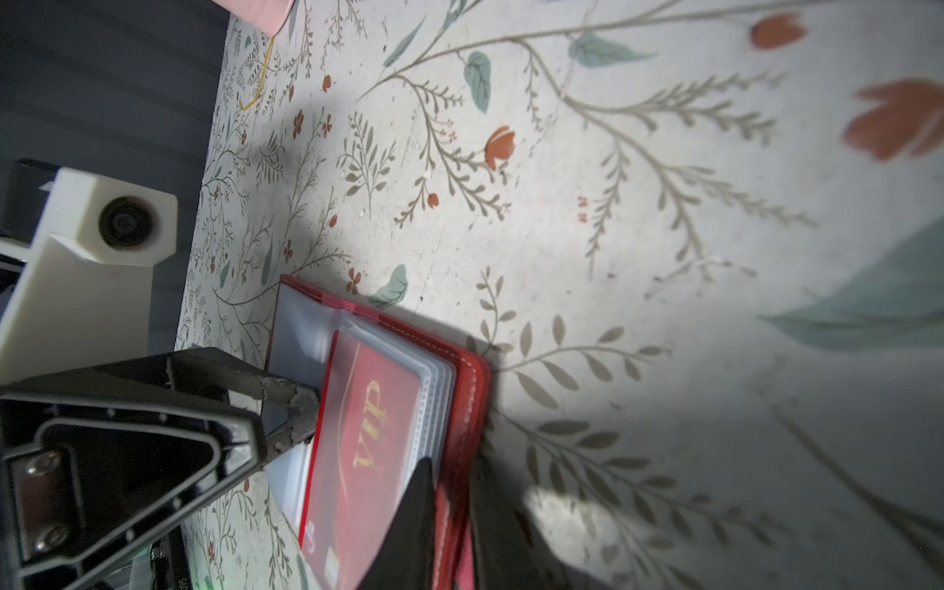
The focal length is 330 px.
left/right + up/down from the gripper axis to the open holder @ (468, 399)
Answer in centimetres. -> right by 0.2 / up by 2.2
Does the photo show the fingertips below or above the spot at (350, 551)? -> above
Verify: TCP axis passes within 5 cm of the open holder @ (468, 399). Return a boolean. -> true
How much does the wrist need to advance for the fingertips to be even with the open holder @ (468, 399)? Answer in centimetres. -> 0.7
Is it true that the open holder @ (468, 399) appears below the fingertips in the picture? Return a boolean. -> false
